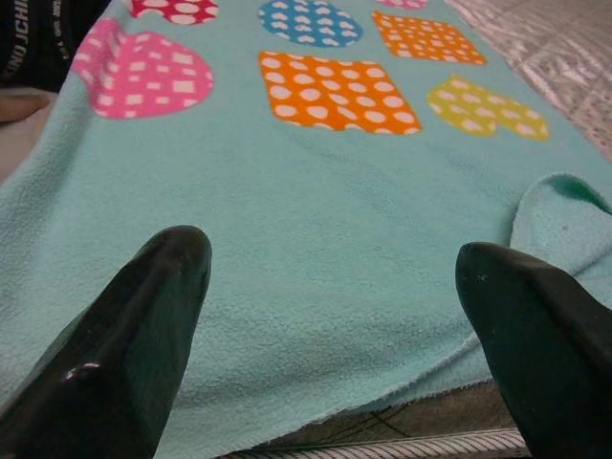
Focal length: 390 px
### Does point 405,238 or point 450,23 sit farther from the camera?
point 450,23

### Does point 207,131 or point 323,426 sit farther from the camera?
point 207,131

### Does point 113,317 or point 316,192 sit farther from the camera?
point 316,192

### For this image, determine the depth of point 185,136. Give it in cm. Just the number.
28.3

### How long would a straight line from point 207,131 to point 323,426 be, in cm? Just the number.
21.4

